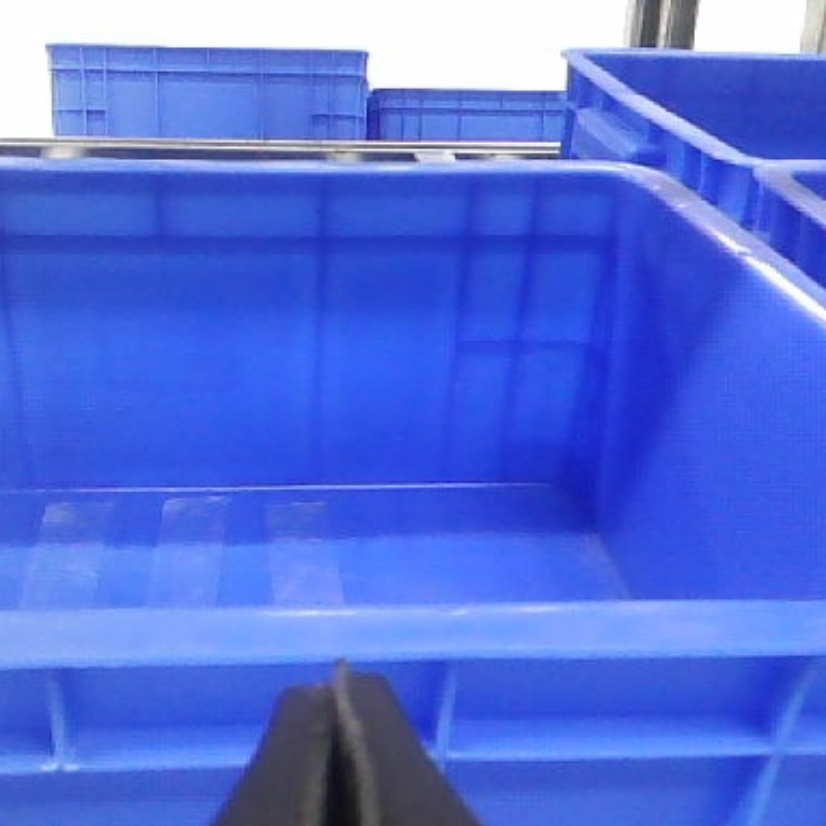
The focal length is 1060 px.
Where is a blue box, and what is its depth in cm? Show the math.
Location: (113, 91)
Edge pixels: (52, 90), (364, 95)
Size in the image = sqrt((364 - 52)^2 + (95 - 90)^2) = 312 px
Actual size: about 43.4 cm
Depth = focal length * actual size / size in the image = 1060 * 43.4 / 312 = 147.4 cm
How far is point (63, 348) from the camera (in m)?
0.483
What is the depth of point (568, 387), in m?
0.512
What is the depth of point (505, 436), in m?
0.523
